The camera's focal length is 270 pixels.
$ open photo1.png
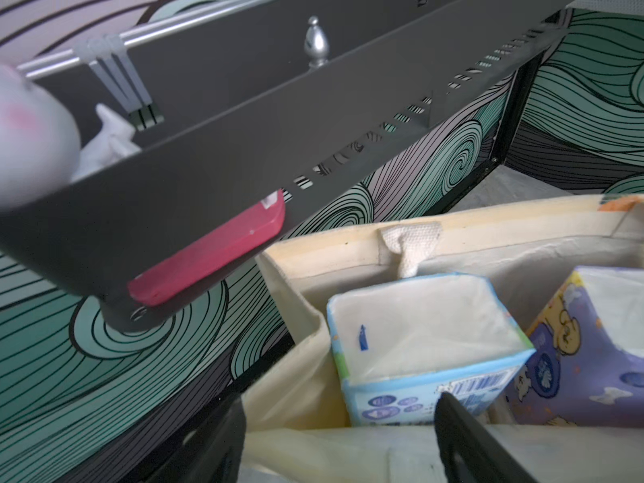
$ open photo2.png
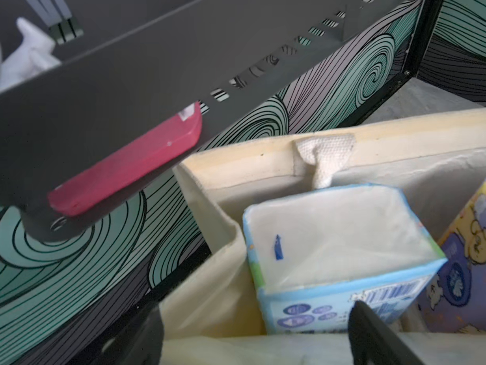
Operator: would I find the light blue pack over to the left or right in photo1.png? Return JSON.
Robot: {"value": "right"}
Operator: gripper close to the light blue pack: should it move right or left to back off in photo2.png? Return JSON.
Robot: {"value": "left"}
